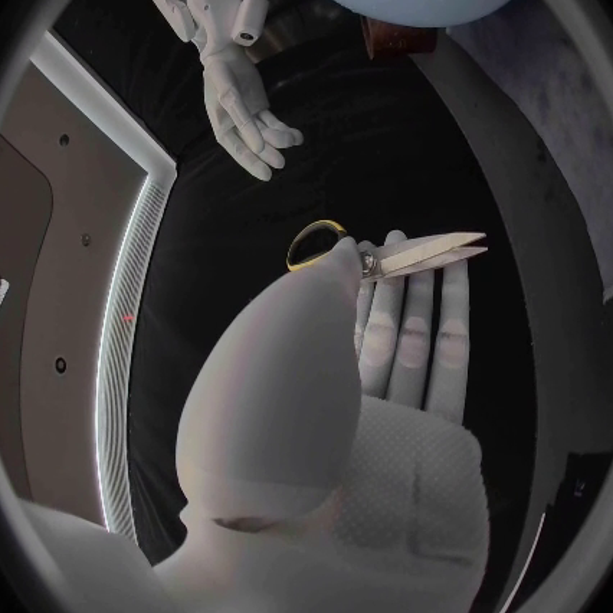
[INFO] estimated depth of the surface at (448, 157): 48 centimeters
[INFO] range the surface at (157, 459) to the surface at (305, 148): 138 centimeters
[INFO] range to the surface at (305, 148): 73 centimeters
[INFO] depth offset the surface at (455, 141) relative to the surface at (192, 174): -65 centimeters
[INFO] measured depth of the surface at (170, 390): 76 centimeters
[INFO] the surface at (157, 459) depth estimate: 71 centimeters
